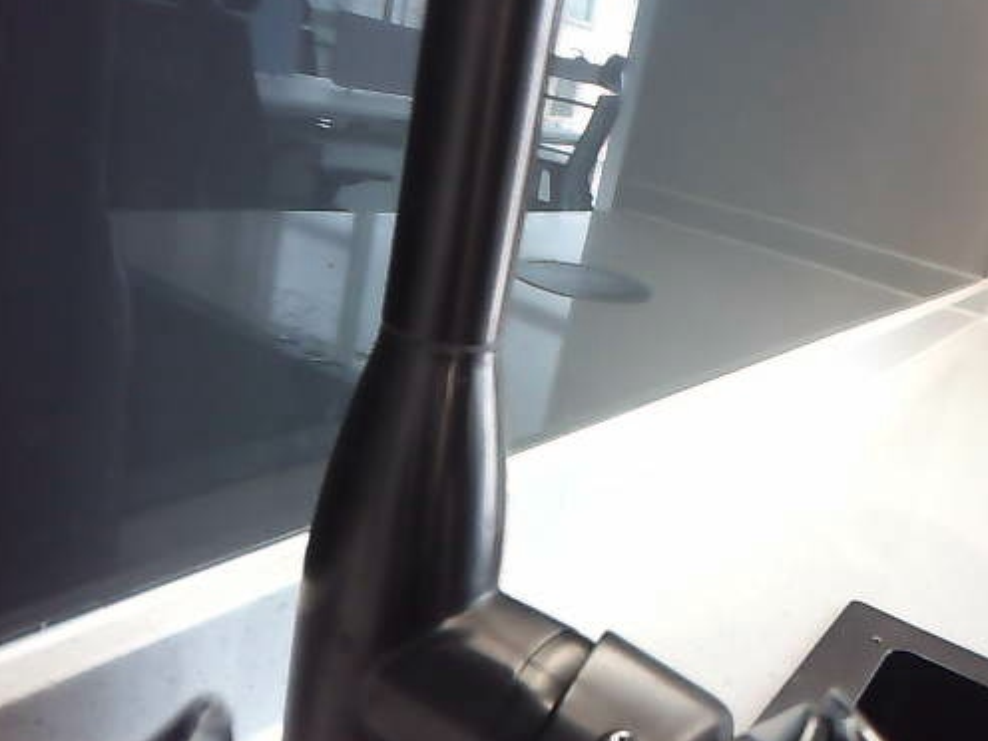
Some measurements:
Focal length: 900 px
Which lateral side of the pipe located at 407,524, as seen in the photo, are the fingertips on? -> Right
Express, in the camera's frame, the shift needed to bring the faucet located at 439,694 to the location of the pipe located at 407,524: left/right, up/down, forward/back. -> 0.007 metres left, 0.032 metres up, 0.003 metres forward
